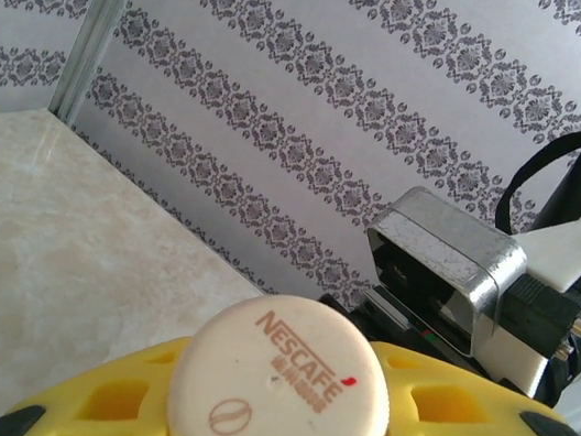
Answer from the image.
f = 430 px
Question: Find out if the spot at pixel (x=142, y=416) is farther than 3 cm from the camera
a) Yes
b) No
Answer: a

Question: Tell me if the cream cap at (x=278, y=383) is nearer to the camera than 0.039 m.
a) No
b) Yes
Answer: a

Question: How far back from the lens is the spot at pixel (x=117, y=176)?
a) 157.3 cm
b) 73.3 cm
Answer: b

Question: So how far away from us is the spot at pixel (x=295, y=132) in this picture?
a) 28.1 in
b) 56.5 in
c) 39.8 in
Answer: a

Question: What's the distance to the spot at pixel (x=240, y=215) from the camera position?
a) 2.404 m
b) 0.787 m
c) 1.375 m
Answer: b

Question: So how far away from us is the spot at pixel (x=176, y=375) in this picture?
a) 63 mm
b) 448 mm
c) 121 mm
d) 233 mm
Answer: a

